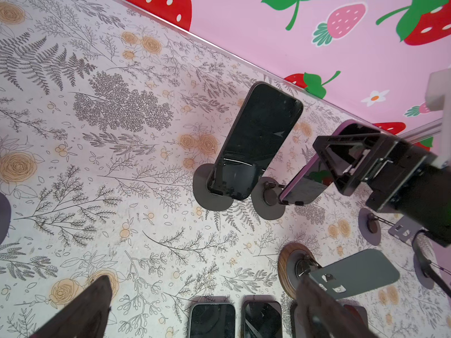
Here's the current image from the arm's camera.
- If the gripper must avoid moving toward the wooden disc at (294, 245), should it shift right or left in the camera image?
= left
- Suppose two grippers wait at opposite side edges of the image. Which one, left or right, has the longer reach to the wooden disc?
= left
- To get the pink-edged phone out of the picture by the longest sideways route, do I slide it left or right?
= left
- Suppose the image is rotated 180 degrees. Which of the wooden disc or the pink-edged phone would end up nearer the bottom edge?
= the pink-edged phone
